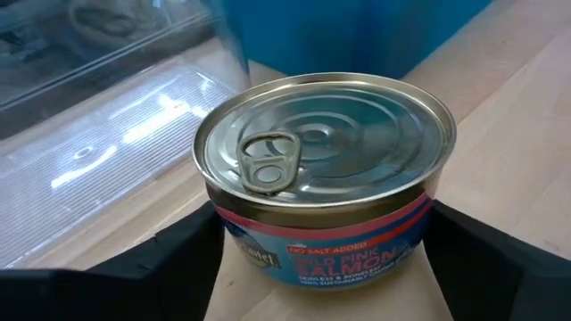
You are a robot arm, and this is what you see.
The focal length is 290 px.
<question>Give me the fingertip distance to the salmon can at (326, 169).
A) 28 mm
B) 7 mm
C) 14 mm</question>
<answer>A)</answer>
